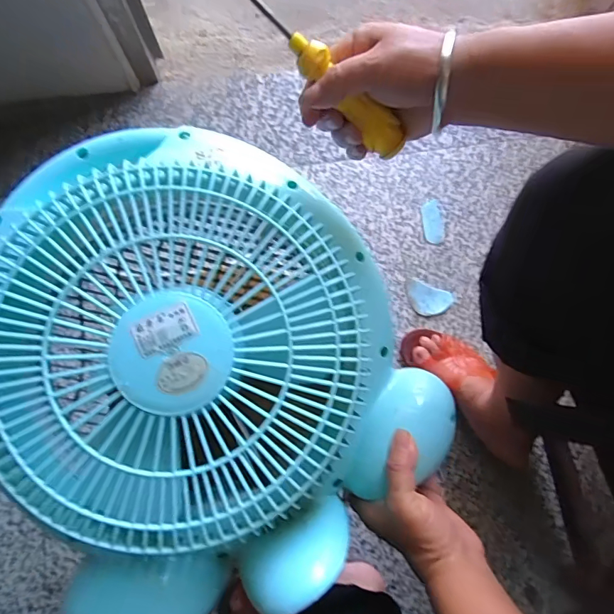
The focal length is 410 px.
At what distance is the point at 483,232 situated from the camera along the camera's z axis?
0.707 m

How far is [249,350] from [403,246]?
19.16 inches

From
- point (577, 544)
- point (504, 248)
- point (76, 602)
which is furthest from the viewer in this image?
point (577, 544)

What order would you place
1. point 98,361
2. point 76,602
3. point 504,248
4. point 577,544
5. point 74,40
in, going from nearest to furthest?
point 98,361 → point 76,602 → point 504,248 → point 577,544 → point 74,40

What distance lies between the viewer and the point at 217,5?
2.547 feet

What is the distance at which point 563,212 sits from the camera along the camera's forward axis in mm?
366

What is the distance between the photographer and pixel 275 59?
0.766 metres

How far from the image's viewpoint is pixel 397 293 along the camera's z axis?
2.224 ft

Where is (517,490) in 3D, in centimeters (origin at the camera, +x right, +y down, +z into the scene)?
(31.7, 27.6, 62.2)

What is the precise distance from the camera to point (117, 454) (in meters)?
0.257

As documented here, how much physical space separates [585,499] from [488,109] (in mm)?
616

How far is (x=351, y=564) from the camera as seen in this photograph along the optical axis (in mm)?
565

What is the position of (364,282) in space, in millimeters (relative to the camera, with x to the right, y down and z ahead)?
(50, -21, 355)

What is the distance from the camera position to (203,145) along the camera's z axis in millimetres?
346

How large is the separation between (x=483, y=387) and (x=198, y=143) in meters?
0.481

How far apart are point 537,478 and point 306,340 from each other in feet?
1.817

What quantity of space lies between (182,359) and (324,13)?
77.7 cm

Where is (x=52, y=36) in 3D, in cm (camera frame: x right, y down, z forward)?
(-40.5, -43.1, 66.0)

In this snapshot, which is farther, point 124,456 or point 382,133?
point 382,133

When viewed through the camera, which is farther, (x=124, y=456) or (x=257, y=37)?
(x=257, y=37)

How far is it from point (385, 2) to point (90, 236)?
0.830 m

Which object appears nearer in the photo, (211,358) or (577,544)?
(211,358)

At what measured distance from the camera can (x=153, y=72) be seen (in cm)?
71.4
